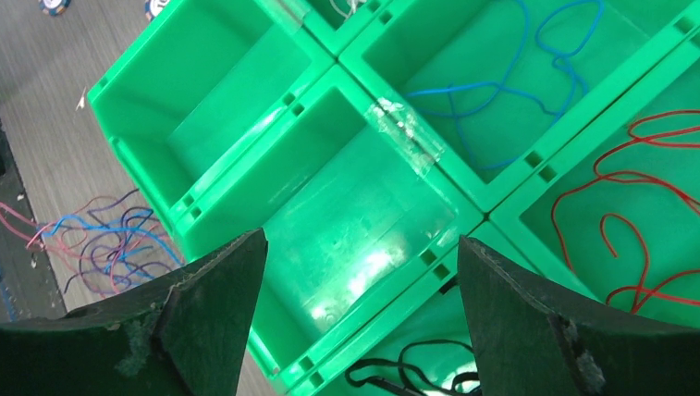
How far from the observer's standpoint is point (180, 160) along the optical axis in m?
0.351

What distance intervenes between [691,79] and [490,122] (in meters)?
0.122

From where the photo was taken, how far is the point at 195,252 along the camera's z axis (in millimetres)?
277

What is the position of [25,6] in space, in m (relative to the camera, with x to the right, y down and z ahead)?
(-0.340, -0.200, 0.431)

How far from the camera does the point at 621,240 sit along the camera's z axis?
24.2 centimetres

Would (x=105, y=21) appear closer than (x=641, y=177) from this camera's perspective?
No

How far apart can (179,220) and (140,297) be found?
0.581 feet

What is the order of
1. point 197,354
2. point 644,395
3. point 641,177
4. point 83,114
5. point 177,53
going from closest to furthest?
point 644,395
point 197,354
point 641,177
point 177,53
point 83,114

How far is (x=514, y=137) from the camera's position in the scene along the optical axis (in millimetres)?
268

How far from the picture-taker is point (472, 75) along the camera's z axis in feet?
0.914

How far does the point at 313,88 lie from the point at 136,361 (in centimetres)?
18.7

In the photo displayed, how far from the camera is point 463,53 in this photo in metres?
0.281

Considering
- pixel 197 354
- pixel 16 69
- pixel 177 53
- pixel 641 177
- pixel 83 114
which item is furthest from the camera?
pixel 16 69

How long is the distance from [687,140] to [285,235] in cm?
27.7

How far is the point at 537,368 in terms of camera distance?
7.9 centimetres

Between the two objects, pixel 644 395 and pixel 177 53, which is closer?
pixel 644 395

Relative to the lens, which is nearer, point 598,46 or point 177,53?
point 598,46

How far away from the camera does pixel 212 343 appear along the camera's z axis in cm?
10.2

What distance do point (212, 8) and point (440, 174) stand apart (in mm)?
203

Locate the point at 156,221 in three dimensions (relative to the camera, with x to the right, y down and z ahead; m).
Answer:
(-0.170, 0.021, 0.358)

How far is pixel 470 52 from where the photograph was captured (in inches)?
11.03

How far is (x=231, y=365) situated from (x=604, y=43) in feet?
0.938

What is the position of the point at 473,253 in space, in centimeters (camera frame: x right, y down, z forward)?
(4.0, 1.7, 12.6)
